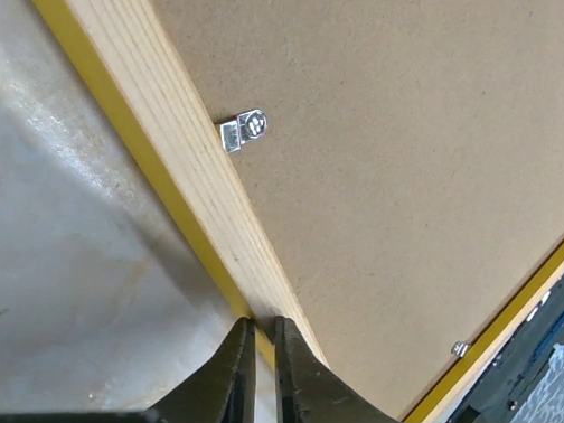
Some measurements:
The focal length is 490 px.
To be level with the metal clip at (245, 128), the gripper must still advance 1 inch.
